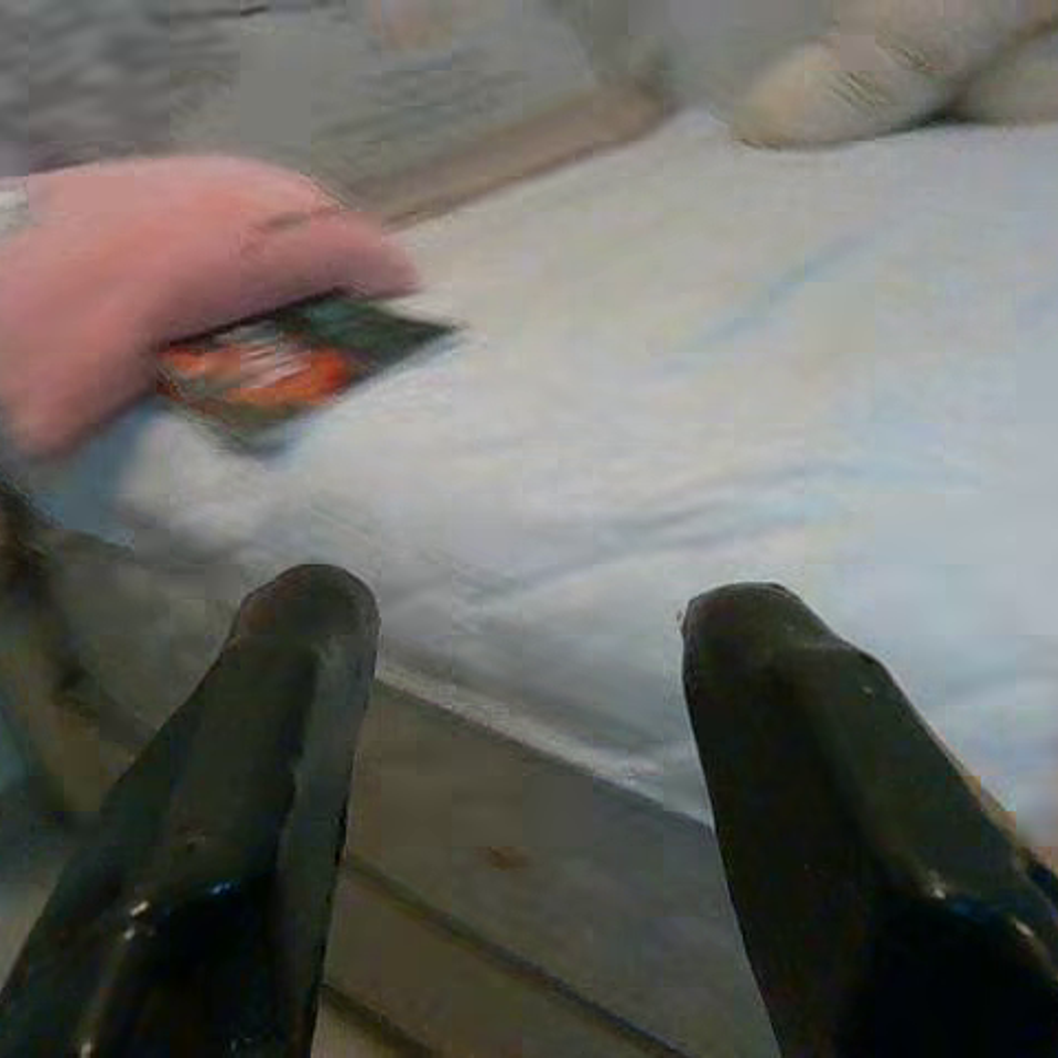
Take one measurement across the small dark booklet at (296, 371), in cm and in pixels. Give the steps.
Real span ≈ 21.5 cm
Opposite edges: (183, 408), (446, 324)
Span in the image = sqrt((446 - 183)^2 + (408 - 324)^2) = 276 px
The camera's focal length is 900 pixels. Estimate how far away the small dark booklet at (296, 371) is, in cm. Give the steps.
Depth = focal length * real span / span in the image = 900 * 21.5 / 276 = 70.1 cm
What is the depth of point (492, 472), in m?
0.529
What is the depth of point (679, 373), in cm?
59.2
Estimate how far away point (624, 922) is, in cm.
46.8
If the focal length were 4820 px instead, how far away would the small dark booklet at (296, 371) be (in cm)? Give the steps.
Depth = focal length * real span / span in the image = 4820 * 21.5 / 276 = 375.5 cm
